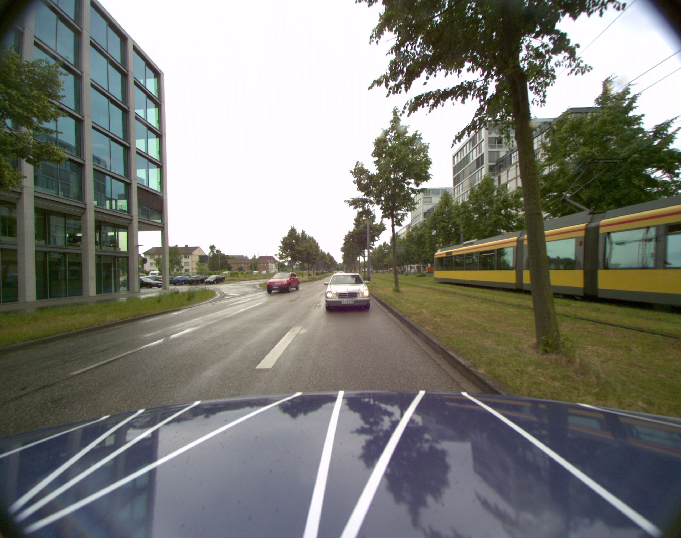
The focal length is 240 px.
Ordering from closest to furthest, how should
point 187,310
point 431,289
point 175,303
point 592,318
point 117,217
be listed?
point 592,318, point 187,310, point 175,303, point 431,289, point 117,217

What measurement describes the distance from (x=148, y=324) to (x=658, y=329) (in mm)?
14527

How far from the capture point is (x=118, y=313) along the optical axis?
10427mm

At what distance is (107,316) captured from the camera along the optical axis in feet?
30.6

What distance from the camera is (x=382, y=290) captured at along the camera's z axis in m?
16.5

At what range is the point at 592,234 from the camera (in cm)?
852

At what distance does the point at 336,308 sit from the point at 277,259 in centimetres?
2744

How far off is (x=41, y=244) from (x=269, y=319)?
941 inches

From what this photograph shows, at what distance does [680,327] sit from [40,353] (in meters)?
15.1

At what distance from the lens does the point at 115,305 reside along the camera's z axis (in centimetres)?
1207

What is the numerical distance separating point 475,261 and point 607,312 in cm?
877

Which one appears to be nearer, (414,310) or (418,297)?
(414,310)

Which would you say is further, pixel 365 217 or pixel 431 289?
pixel 431 289

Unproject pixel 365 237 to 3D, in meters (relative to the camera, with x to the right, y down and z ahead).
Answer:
(3.04, -4.43, 30.78)

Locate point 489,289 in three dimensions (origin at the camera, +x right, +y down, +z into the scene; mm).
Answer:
(10049, 1188, 16261)

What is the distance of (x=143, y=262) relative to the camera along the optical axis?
23.3 metres

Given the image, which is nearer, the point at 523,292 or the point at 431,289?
the point at 523,292

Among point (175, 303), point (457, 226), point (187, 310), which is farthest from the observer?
point (457, 226)

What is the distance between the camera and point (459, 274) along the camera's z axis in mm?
18187

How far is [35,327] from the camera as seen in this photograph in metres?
8.00

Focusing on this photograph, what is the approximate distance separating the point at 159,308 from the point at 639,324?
17.2m

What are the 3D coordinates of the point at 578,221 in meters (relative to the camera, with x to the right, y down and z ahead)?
(9.19, -1.94, 9.28)

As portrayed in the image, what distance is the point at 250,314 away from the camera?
31.5 ft
